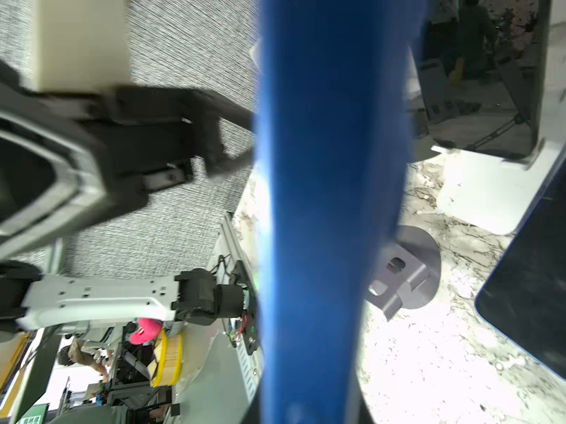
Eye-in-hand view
From where the picture was taken, the surface at (548, 211) is about 6.5 in away.
The surface at (415, 311) is at a depth of 9.3 in.
The surface at (105, 107) sits 5.3 in from the camera.
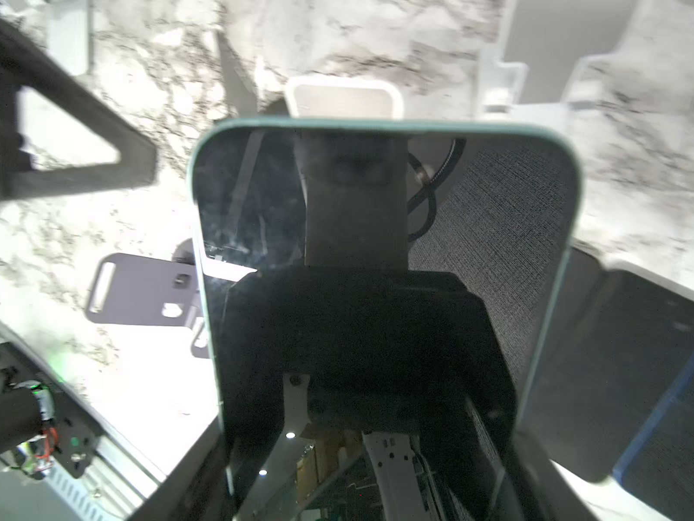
From where the picture was taken, the surface at (512, 83) is about 7.4 in away.
The surface at (132, 456) is at a depth of 13.8 in.
The surface at (112, 96) sits 13.3 in from the camera.
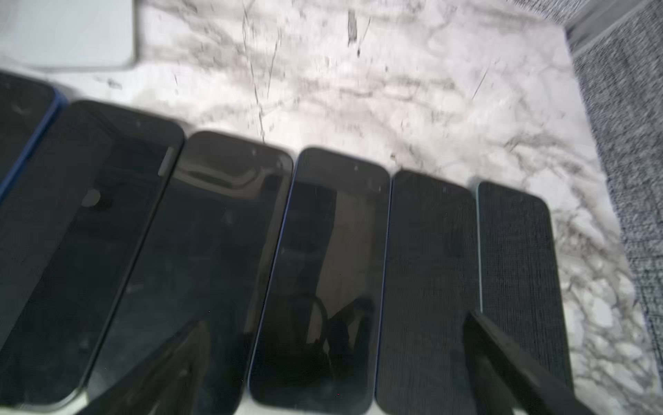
From where the picture was taken, the surface at (380, 284) is about 5.8 in away.
The surface at (511, 307) is at a depth of 6.5 in.
The surface at (157, 156) sits 5.7 in from the camera.
